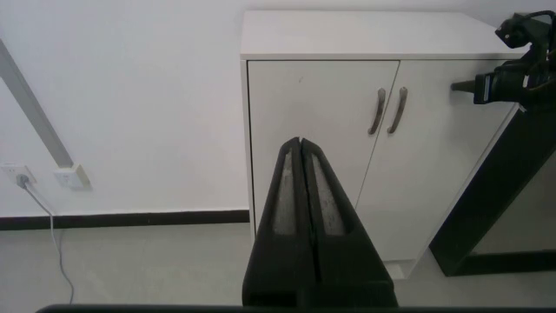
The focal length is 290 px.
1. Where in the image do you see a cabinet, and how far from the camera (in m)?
(x=348, y=35), 0.522 m
